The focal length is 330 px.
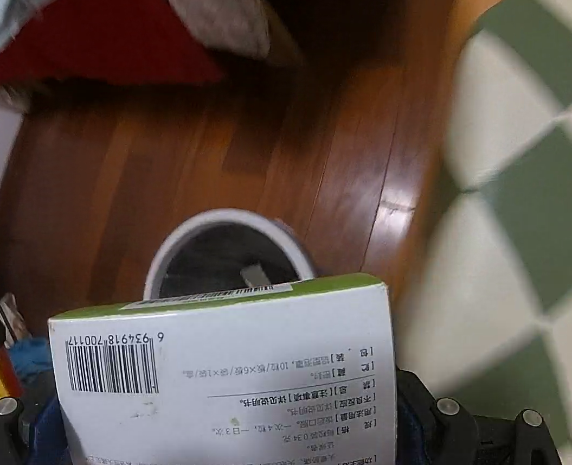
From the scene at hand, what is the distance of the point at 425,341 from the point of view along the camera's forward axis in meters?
0.149

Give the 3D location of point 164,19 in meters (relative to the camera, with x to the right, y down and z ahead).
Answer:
(-0.205, -0.398, 0.501)

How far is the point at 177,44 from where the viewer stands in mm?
574

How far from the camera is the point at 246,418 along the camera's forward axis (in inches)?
2.68

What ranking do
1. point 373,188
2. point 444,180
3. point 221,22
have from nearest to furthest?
1. point 444,180
2. point 221,22
3. point 373,188

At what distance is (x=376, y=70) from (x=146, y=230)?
671 mm

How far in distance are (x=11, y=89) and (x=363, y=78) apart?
5.119 feet

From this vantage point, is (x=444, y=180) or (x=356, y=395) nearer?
(x=356, y=395)

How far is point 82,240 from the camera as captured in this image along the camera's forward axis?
91.4cm

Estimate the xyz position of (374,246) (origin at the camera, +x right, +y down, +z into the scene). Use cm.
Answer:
(16.0, 2.3, 58.8)

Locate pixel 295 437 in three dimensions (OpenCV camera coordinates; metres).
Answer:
(0.004, 0.047, 0.067)

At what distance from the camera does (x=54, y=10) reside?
1.567 ft

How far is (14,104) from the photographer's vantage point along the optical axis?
1149mm

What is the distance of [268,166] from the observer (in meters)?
0.697

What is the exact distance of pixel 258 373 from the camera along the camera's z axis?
0.071 metres

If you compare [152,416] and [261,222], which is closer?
[152,416]

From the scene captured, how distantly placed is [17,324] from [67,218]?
507 millimetres

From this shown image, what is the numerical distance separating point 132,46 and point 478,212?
29.67 inches

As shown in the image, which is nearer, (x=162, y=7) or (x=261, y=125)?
(x=162, y=7)

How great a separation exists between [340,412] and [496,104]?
0.558 ft

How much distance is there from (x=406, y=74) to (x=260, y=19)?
1.040 ft

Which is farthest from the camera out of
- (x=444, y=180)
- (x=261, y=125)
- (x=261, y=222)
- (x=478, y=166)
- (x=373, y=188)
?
(x=261, y=125)

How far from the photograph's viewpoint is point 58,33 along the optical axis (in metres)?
0.576
